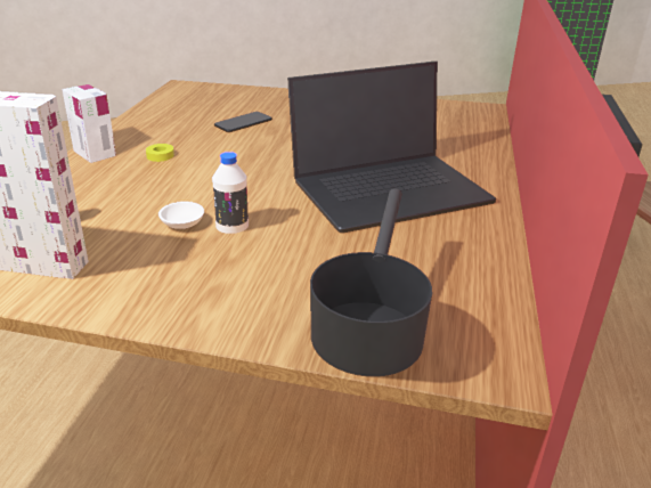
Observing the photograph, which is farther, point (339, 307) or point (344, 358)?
point (339, 307)

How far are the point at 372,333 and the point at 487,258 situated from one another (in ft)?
1.287

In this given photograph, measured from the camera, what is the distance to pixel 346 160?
138.5 centimetres

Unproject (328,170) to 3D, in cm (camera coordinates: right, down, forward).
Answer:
(0.7, -16.4, 137.8)

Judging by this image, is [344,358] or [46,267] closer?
[344,358]

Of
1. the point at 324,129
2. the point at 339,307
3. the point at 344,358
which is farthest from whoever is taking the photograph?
the point at 324,129

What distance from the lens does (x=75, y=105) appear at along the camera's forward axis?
1374 mm

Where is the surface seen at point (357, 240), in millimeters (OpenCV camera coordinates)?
(59, -8, 1159)

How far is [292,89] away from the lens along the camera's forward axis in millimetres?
1282

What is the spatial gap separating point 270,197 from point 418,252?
0.348 m

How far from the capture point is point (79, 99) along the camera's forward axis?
4.419ft

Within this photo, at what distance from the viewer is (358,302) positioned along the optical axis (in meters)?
0.988

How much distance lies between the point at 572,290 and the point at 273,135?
39.02 inches

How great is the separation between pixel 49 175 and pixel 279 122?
0.847 metres

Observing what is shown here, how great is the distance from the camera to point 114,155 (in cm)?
146.1

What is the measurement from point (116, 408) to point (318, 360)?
972 millimetres

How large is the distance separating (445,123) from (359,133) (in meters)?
0.411

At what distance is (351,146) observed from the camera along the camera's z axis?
54.32 inches

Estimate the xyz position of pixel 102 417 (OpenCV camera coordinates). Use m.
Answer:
(-0.586, 0.457, 1.602)

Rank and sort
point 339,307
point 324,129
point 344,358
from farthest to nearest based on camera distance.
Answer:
1. point 324,129
2. point 339,307
3. point 344,358

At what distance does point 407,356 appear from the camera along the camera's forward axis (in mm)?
855

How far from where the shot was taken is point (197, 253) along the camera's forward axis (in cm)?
110.3
